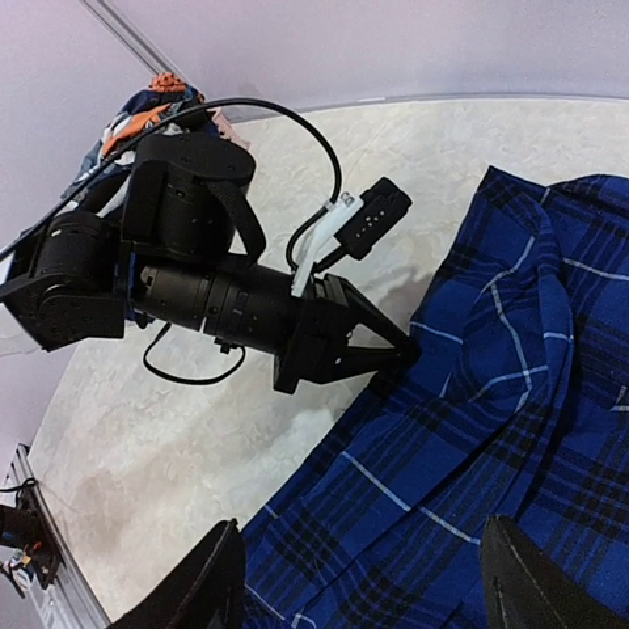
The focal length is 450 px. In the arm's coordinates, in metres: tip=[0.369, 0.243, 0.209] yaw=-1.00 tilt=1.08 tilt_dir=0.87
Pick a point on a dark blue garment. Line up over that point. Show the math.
Dark blue garment: pixel (586, 396)
Spot straight below the gripper: (517, 547)
Offset right in the image ≈ 0.060 m
Offset up in the image ≈ 0.085 m
Image right, in the arm's axes = (cos(yaw), sin(yaw)) = (cos(-1.00), sin(-1.00)) = (0.540, -0.841)
Image up, in the arm's axes = (-sin(yaw), cos(yaw)) = (0.841, 0.540)
Move = offset right × image right + offset up × image up = 0.060 × (0.540, -0.841) + 0.085 × (0.841, 0.540) = (0.104, -0.005) m
Target = tip + move = (0.369, 0.243) + (0.104, -0.005) = (0.473, 0.238) m
Length of the move = √(0.104² + (-0.005)²) = 0.104 m
Lined up before the move (within 0.02 m)? 0.104 ≥ 0.02, so no
